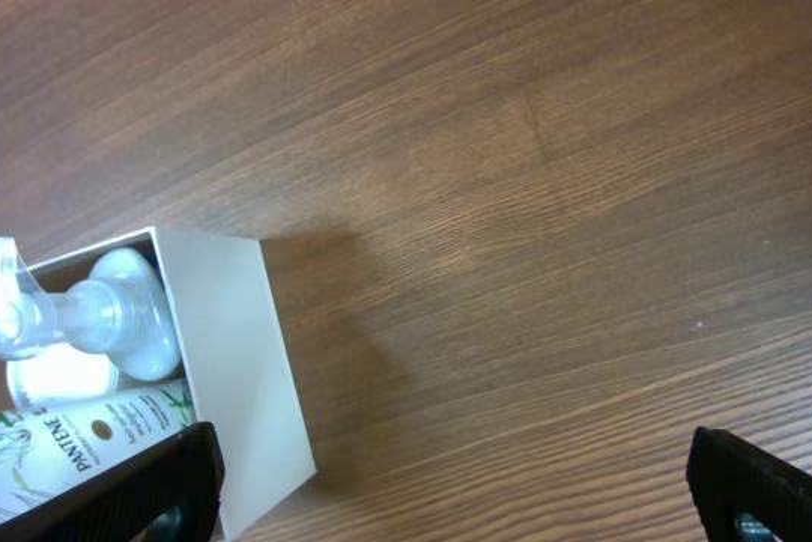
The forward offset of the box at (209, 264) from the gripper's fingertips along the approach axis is 214 mm.
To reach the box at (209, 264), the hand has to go left.
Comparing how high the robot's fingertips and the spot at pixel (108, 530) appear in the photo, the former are higher.
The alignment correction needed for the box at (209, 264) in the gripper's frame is 169 mm to the left and 56 mm down.
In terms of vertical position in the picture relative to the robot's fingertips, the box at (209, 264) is further up.
